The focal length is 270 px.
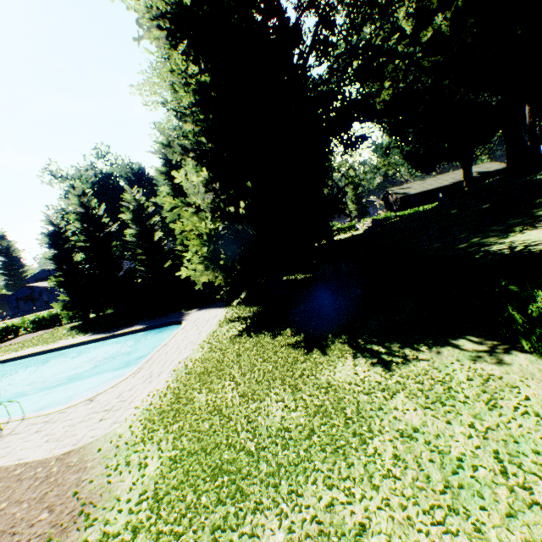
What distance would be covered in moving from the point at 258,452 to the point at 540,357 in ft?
22.6

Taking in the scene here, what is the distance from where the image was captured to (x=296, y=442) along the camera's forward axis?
5.82 m

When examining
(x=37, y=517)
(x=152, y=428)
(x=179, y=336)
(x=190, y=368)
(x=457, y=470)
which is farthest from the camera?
(x=179, y=336)

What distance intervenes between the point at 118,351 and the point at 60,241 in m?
16.3

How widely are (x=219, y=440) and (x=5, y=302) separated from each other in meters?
105

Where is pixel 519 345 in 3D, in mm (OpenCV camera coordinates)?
(6592, 1988, 7188)

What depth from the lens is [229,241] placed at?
14.2 meters

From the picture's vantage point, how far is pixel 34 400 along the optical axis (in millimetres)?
18672

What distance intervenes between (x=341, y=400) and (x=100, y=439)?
7028 millimetres

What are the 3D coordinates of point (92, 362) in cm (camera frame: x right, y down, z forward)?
(-1406, 725, 2138)

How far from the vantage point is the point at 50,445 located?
8281 mm

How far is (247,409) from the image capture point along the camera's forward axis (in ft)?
24.6

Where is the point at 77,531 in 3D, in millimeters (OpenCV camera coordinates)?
(-3713, 4996, 5199)

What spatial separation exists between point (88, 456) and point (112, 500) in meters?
2.32

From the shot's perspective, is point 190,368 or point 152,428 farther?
point 190,368

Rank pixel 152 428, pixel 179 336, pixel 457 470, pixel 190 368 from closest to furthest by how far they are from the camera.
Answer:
pixel 457 470 → pixel 152 428 → pixel 190 368 → pixel 179 336

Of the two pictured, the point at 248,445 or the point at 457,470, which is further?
the point at 248,445

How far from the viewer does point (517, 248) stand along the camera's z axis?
13953 millimetres

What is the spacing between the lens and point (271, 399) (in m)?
7.66

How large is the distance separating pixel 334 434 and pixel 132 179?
48150mm

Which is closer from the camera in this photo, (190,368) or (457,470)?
(457,470)

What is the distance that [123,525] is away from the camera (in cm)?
505

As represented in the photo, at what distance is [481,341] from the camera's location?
25.6 ft
